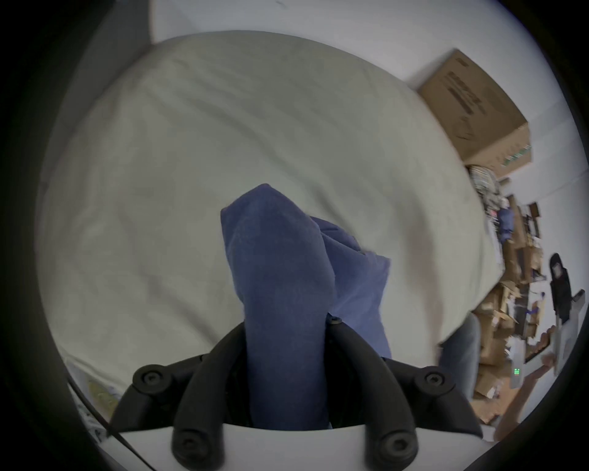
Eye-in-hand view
camera depth of the spot at column 161, row 175: 6.5in
deeper object, the spot at column 438, row 249 vs the spot at column 179, row 246: the spot at column 438, row 249
estimated depth of the spot at column 198, row 329: 5.7in
depth at the spot at column 361, row 159: 10.4in
